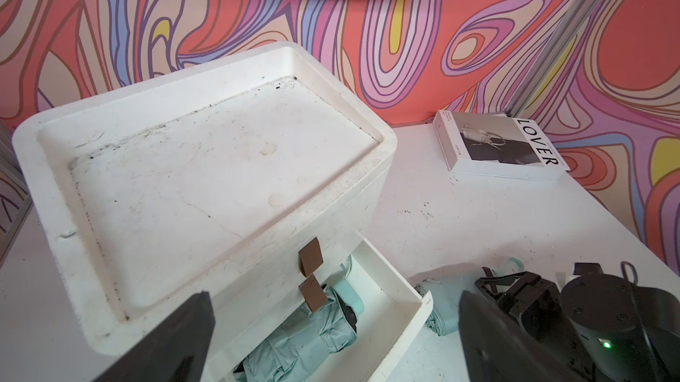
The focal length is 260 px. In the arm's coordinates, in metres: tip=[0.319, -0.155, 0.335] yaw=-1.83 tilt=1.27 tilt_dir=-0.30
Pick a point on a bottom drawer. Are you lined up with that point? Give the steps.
Bottom drawer: at (354, 372)
Spot straight below the gripper: (319, 361)
Gap right in the image ≈ 0.060 m
Gap up in the image ≈ 0.032 m (measured in the arm's xy plane; from this camera angle, the point appears below the landing spot)
Image right, in the arm's axes = (cos(yaw), sin(yaw)) = (cos(-1.83), sin(-1.83)) = (-0.256, -0.967)
Image up, in the arm's axes = (-sin(yaw), cos(yaw)) = (0.967, -0.256)
Move = gap right · image right + gap up · image up = 0.060 · (-0.256, -0.967) + 0.032 · (0.967, -0.256) = (0.016, -0.066) m
Goal = tip + move = (0.319, -0.155) + (0.016, -0.066) = (0.335, -0.221) m
Distance to move = √(0.016² + (-0.066)²) = 0.068 m
Lined up (within 0.02 m)? 0.068 ≥ 0.02, so no
